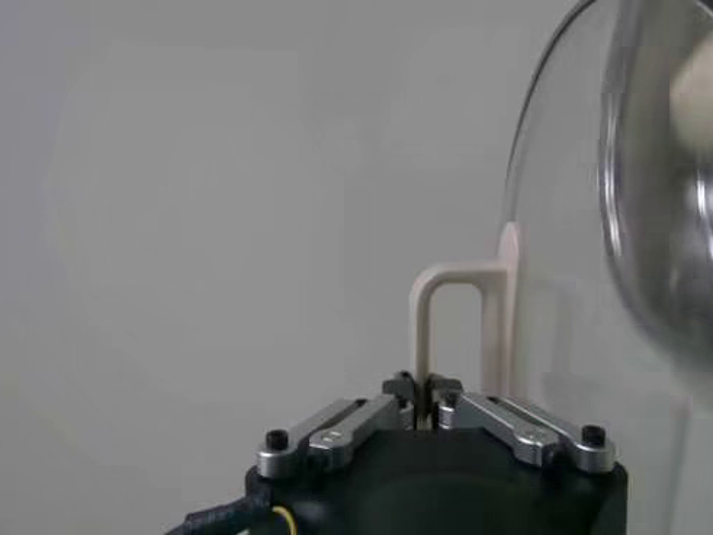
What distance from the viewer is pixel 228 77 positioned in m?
0.56

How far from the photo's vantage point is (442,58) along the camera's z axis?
532mm

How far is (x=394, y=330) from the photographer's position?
57.5 cm

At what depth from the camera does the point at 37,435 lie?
0.64 metres

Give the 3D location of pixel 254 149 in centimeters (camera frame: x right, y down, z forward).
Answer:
(-11.7, -13.7, 56.7)

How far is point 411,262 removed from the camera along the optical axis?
22.18 inches

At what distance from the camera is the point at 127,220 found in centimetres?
59.8

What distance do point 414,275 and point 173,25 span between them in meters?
0.40

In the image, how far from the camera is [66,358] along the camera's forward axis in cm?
62.5

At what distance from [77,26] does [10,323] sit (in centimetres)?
36.8

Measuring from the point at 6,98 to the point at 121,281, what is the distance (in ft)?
0.82

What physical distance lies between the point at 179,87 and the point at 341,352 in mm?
364

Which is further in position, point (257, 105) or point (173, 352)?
point (173, 352)

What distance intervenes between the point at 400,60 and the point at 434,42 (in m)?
0.04

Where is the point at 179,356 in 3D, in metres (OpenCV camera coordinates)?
(-0.218, 0.111, 0.607)

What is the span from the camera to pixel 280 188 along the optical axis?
56.9 centimetres

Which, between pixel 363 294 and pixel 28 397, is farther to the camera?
pixel 28 397

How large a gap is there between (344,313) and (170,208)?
0.797 ft

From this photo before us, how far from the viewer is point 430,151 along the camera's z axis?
54.6 cm

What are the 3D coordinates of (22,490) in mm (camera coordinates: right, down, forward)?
(-433, 290, 650)
